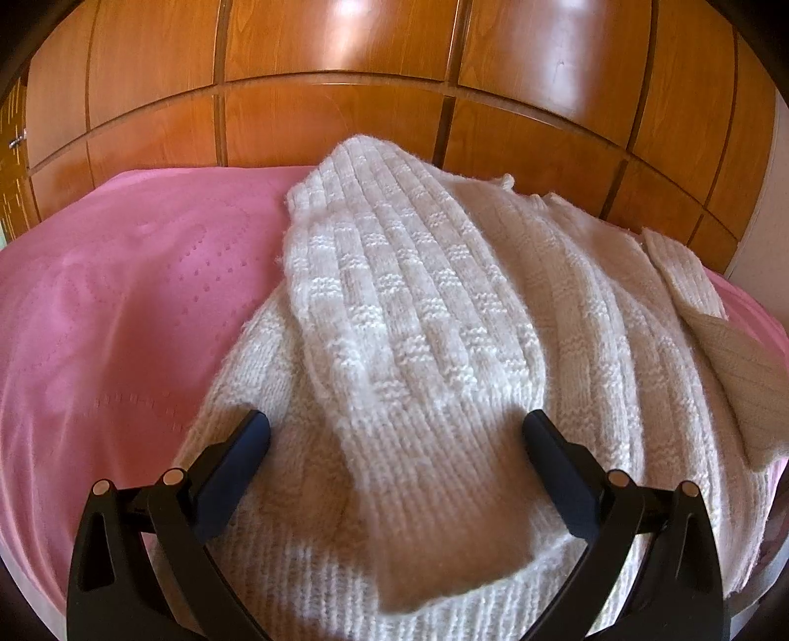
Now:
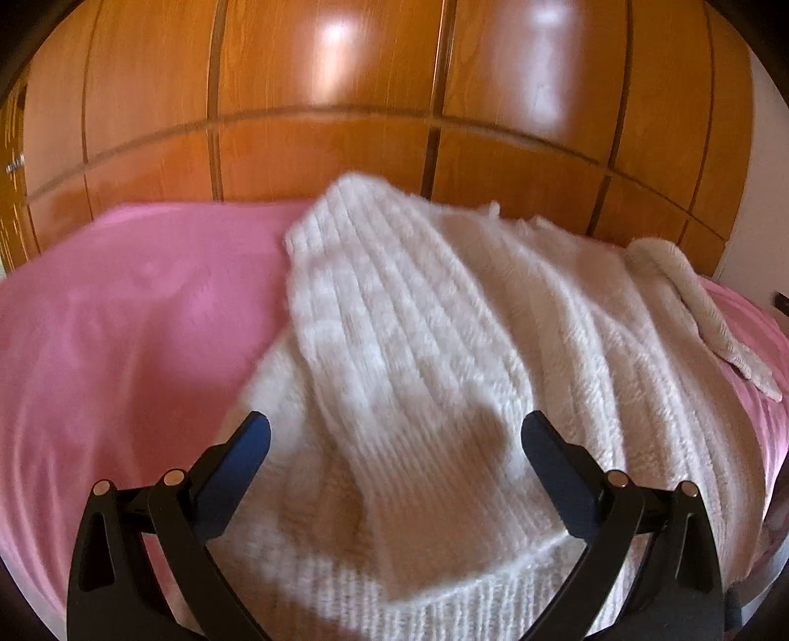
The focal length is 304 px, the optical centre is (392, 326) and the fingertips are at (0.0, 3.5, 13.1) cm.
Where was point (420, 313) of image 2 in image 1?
[428, 274]
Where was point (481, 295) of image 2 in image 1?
[495, 260]
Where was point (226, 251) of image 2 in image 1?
[224, 210]
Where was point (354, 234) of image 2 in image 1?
[360, 192]
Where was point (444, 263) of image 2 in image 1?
[456, 224]
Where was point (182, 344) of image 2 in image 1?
[169, 302]
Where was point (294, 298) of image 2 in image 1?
[289, 253]
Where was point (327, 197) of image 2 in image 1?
[333, 156]
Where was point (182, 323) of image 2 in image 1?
[171, 280]
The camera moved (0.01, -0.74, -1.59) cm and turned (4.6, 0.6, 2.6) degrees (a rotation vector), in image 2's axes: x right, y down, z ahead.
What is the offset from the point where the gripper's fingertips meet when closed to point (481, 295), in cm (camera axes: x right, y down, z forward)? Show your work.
Match in image 1: (495, 260)
Lens distortion: too large to triangulate
Depth ≈ 16.0 cm
Right of the camera ≈ 4.9 cm
Down from the camera ≈ -1.7 cm
Offset = (right, down, depth) - fingertips = (4.9, -1.7, 16.0) - (0.0, 3.5, 13.1) = (4.9, -5.2, 2.9) cm
Between the fingers? no
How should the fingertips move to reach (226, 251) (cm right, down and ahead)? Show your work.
Match in image 1: (224, 210)
Lens distortion: too large to triangulate
Depth ≈ 24.0 cm
Right of the camera ≈ -15.0 cm
Down from the camera ≈ -6.8 cm
Offset = (right, down, depth) - fingertips = (-15.0, -6.8, 24.0) - (0.0, 3.5, 13.1) = (-15.0, -10.3, 10.9) cm
Between the fingers? no
